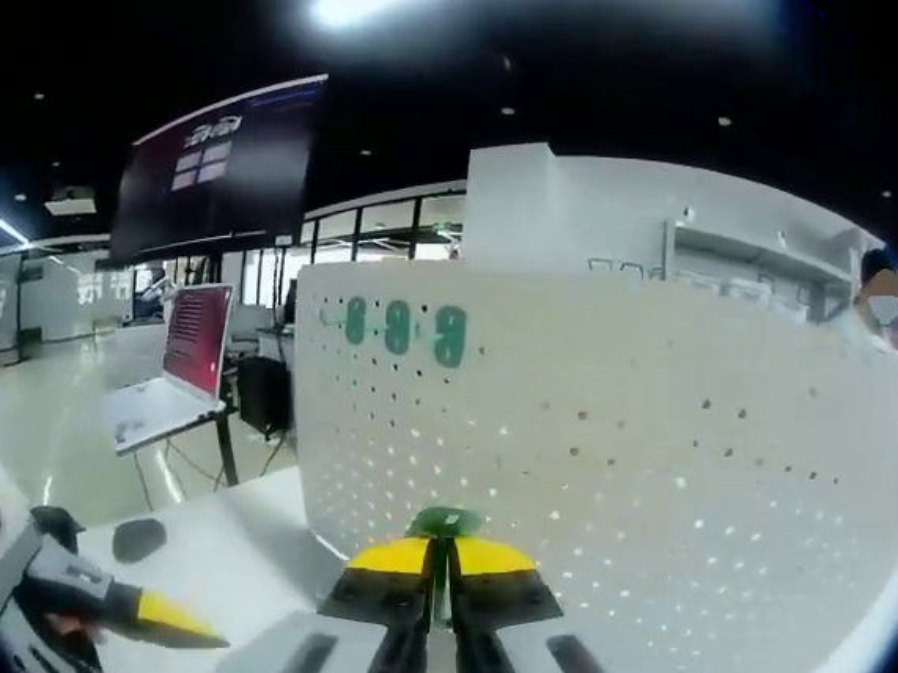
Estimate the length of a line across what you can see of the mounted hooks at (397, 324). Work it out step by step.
Actual size ≈ 4.4 cm
Edge pixels: (397, 301), (397, 354)
Size in pixels = 354 - 301 = 53 px
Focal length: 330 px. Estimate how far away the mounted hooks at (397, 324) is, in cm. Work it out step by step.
Distance from the camera = focal length · actual size / size in pixels = 330 · 4.4 / 53 = 27.4 cm
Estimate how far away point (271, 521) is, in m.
0.43
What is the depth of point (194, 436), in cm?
211.6
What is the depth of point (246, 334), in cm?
325.7
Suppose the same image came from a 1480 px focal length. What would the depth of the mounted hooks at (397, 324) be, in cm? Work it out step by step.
Distance from the camera = focal length · actual size / size in pixels = 1480 · 4.4 / 53 = 122.9 cm
